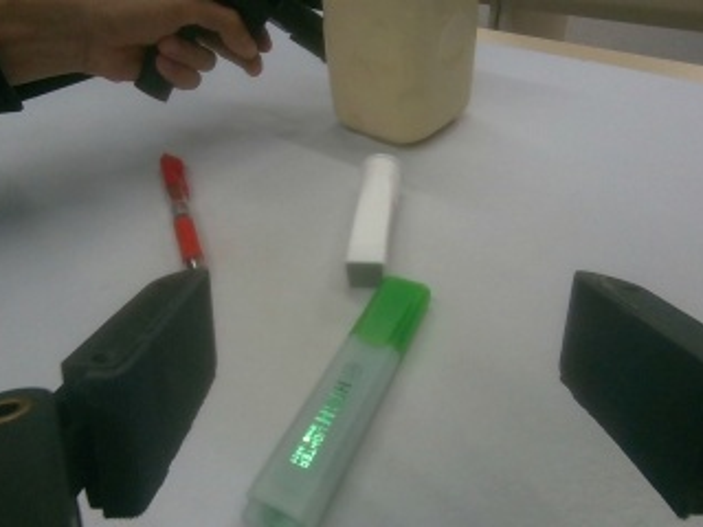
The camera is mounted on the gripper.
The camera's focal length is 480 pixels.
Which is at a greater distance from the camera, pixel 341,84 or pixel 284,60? Pixel 284,60.
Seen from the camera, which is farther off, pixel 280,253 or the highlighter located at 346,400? Pixel 280,253.
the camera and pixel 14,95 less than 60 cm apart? Yes.
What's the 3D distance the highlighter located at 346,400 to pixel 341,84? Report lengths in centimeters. 23.9 cm.
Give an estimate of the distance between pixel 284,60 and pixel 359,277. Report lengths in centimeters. 33.9 cm.
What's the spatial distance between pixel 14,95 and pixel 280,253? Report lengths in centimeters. 19.4 cm.
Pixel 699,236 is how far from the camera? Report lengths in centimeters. 25.0 cm.
